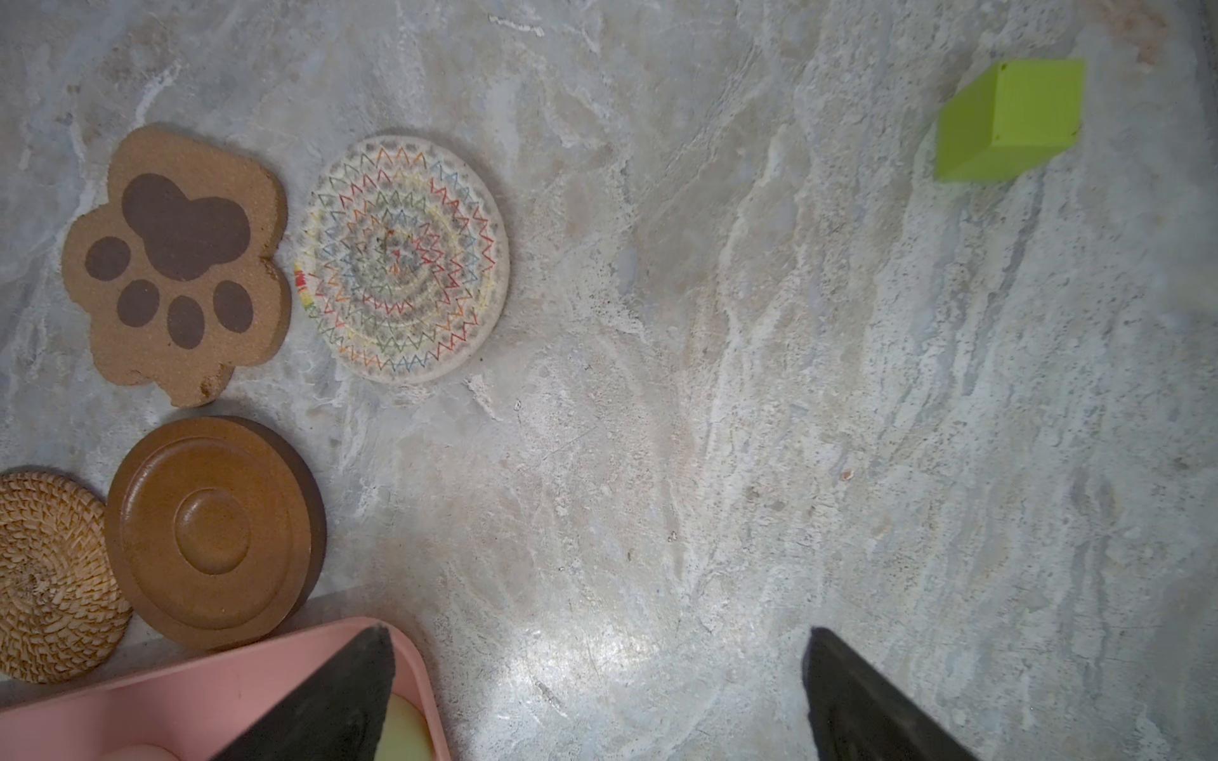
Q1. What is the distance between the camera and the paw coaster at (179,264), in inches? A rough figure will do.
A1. around 9 inches

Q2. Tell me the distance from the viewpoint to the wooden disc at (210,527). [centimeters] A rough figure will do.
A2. around 22 centimeters

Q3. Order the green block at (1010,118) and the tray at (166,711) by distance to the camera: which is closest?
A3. the green block

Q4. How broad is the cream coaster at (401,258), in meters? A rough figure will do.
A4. around 0.11 meters

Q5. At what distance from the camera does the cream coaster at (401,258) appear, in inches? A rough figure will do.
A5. around 8 inches

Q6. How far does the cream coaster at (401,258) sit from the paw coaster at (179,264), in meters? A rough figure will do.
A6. around 0.12 meters

